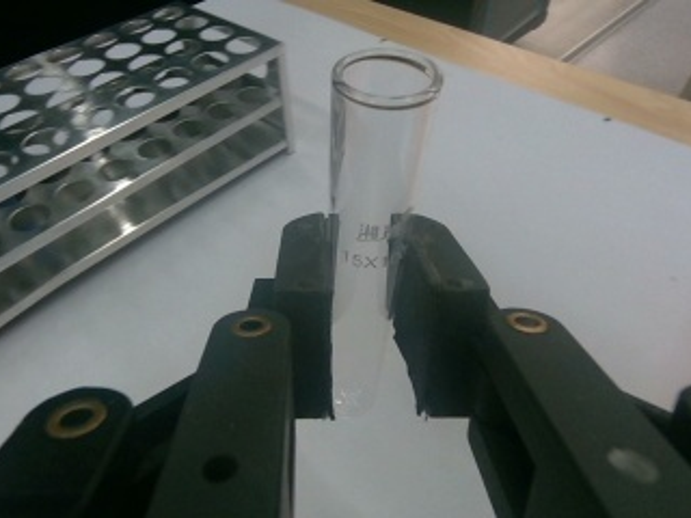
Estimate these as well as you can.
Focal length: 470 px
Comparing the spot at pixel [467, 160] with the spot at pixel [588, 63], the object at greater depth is the spot at pixel [588, 63].
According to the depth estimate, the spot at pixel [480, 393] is 79 millimeters from the camera.
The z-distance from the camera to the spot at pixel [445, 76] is 377 millimeters.
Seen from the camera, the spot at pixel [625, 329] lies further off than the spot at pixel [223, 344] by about 154 millimeters.
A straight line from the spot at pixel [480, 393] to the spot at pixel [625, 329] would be 179 millimeters long.
